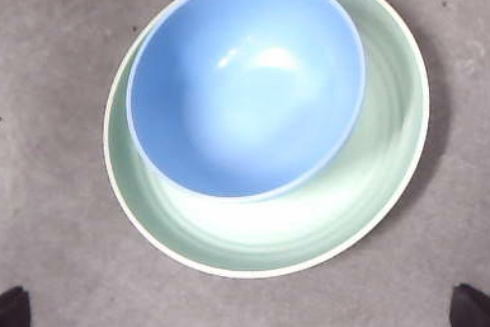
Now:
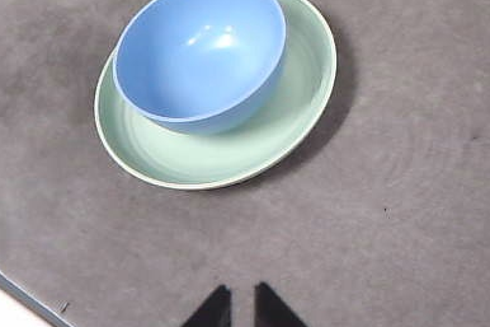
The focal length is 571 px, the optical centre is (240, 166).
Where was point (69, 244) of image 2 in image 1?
out of view
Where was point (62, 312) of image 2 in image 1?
out of view
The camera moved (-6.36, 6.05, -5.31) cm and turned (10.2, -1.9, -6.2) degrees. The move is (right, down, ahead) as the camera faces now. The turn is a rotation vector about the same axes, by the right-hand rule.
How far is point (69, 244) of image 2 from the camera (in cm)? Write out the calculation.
Same point in image 1: out of view, so can't triangulate
Depth ≈ 44.3 cm
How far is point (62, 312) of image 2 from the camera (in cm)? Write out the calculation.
Same point in image 1: out of view, so can't triangulate
Depth ≈ 41.6 cm
